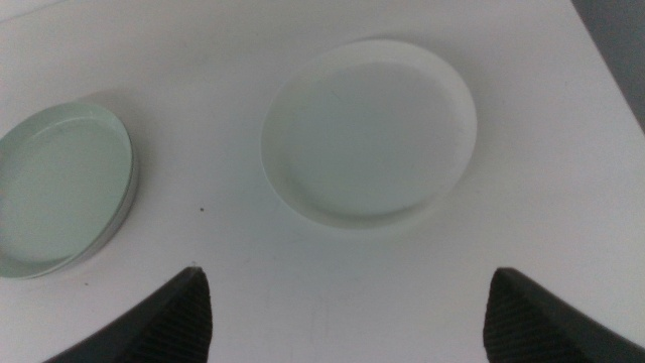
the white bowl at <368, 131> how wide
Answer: 0.183 m
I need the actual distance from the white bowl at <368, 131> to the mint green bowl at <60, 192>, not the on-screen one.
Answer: 0.312 m
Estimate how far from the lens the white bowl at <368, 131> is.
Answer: 0.405 m
